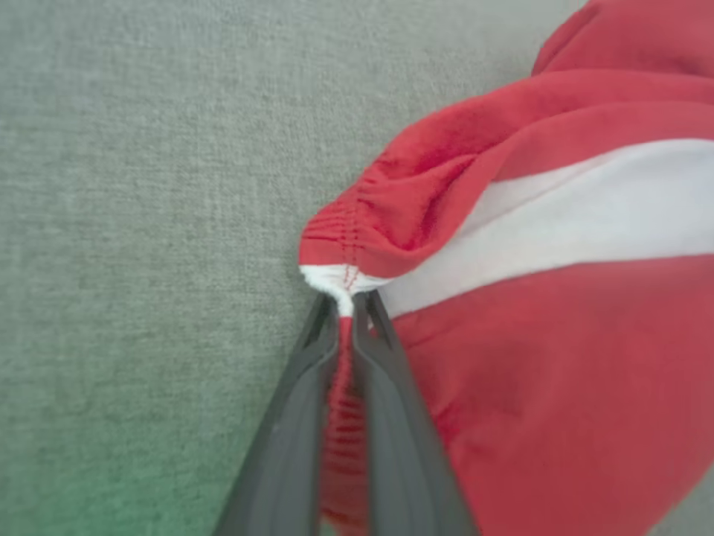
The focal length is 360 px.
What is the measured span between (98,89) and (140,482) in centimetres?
10.7

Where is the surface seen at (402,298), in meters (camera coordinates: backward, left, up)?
(-0.102, -0.013, -0.009)

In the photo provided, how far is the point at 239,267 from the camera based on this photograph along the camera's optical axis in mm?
98

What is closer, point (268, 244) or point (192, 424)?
point (192, 424)

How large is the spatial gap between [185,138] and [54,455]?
8.8cm

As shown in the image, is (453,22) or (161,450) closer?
(161,450)

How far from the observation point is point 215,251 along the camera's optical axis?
3.83 inches

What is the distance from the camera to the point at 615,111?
11.6 centimetres

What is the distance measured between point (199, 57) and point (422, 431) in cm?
13.0

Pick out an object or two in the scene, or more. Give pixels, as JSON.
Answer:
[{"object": "garment", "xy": [578, 282]}]

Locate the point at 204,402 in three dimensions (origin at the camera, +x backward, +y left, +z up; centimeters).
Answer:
(-8.5, 3.7, -3.3)

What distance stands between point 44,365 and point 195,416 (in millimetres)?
35

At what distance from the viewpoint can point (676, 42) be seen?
129mm

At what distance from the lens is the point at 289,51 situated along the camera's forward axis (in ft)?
0.438

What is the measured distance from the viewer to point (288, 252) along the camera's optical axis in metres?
0.105

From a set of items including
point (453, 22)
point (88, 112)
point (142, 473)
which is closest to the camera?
point (142, 473)

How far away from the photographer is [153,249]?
0.299ft

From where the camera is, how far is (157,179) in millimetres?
98
